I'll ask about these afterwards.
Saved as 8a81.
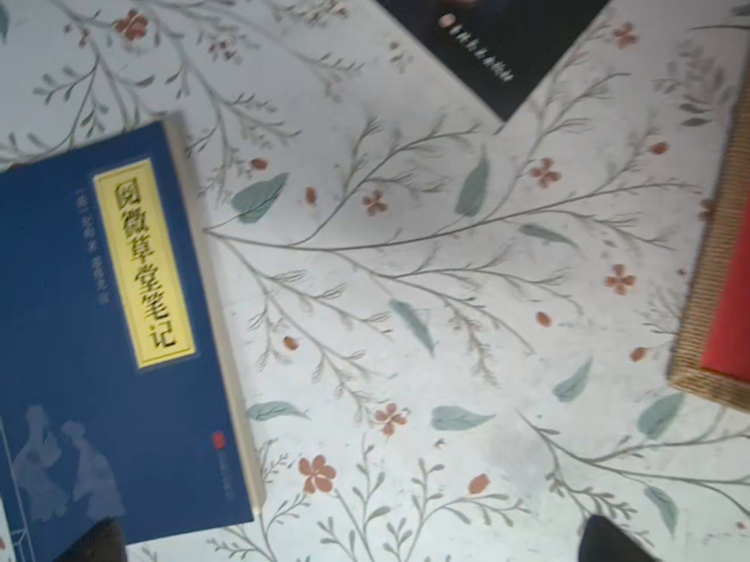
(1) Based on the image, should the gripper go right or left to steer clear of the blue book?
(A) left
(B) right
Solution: B
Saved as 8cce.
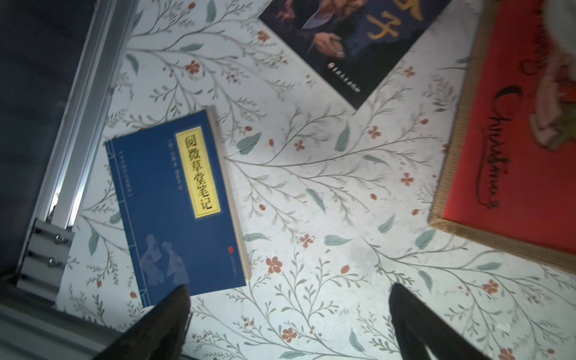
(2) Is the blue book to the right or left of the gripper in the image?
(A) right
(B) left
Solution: B
